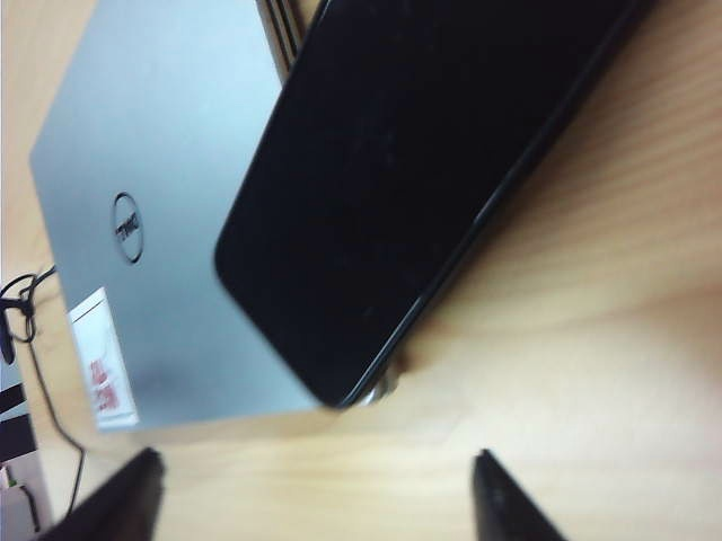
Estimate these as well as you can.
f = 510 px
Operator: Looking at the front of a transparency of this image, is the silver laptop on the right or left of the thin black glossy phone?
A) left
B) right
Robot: A) left
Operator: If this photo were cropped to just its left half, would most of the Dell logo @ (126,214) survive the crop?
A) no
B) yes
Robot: B) yes
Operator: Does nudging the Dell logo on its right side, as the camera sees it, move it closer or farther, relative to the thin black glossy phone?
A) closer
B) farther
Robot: B) farther
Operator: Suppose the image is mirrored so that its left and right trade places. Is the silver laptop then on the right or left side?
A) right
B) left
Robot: A) right
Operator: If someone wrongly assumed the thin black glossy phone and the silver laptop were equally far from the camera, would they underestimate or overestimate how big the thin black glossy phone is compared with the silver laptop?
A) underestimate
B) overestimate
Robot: B) overestimate
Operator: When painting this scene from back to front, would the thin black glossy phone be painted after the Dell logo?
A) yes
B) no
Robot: A) yes
